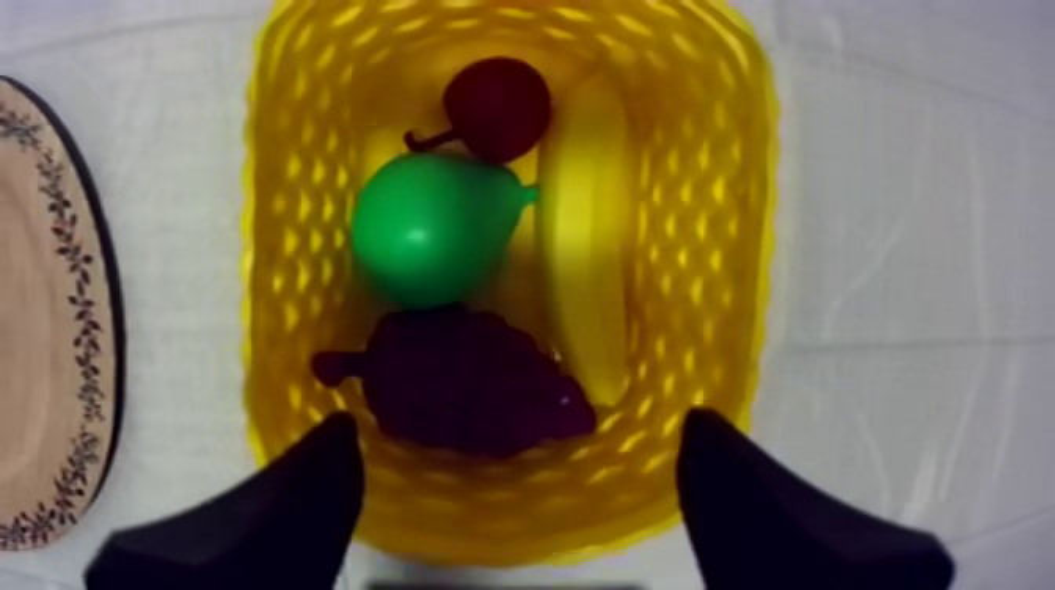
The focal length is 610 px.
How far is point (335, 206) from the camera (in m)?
0.227
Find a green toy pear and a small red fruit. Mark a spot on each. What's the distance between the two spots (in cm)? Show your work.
Green toy pear: at (423, 237), depth ≈ 22.4 cm
Small red fruit: at (498, 107), depth ≈ 23.7 cm
Difference in the image plane ≈ 6.1 cm
Depth difference = 23.7 - 22.4 = 1.3 cm
Straight-line distance = sqrt(difference in the image plane^2 + depth difference^2) = sqrt(6.1^2 + 1.3^2) = 6.2 cm
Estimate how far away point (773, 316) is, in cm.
31.0
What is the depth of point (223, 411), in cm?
27.6
